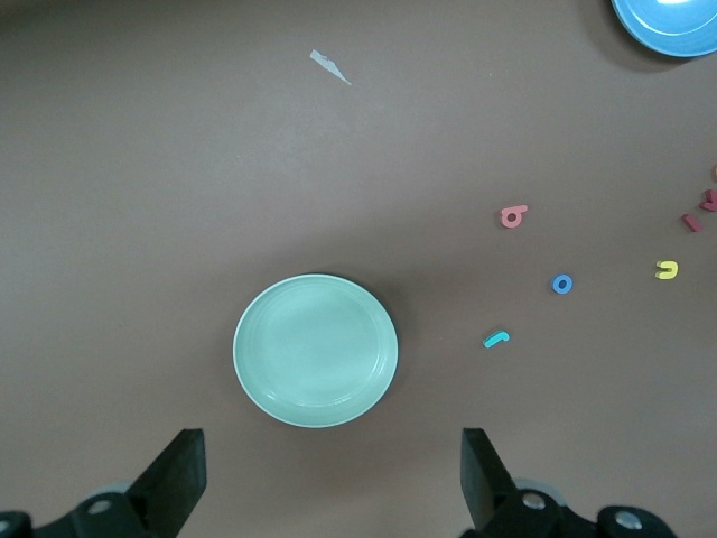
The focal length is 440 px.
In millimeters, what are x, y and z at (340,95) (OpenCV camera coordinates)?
(-25, -200, 486)

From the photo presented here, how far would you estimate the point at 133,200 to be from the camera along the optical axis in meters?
0.494

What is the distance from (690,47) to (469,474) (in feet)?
1.915

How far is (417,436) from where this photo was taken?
1.917 feet

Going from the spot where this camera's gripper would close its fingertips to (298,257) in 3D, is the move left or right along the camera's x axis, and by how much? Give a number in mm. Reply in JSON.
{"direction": "left", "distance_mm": 66}

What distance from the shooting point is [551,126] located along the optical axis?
1.669 feet

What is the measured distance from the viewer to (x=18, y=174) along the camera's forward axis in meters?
0.480

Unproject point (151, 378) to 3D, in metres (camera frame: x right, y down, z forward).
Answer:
(-0.264, 0.131, 0.541)

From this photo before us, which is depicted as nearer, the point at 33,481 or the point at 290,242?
the point at 290,242

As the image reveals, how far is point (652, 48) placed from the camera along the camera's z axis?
47.9cm

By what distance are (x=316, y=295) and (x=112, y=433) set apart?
0.322 meters

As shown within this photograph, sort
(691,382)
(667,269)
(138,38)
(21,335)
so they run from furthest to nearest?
(691,382) > (667,269) > (21,335) > (138,38)

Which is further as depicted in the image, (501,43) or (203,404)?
(203,404)

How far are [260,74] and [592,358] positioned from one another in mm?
545

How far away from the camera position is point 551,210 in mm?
530

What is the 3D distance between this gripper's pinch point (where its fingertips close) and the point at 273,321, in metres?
0.378

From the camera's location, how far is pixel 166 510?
4.76 inches

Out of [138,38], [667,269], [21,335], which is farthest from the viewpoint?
[667,269]

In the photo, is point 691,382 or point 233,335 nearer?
point 233,335

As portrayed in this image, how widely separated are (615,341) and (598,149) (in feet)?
0.825

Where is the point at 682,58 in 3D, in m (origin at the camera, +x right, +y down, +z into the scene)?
(0.374, -0.251, 0.503)

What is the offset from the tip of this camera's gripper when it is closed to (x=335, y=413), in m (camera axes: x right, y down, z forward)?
(-0.023, 0.115, 0.388)

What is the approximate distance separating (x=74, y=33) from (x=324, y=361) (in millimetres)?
454

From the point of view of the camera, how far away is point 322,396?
0.556m

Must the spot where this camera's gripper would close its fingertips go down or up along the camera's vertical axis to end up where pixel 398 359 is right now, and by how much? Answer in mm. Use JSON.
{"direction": "down", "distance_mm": 47}

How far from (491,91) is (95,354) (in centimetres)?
56.9

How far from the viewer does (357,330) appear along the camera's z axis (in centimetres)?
53.9
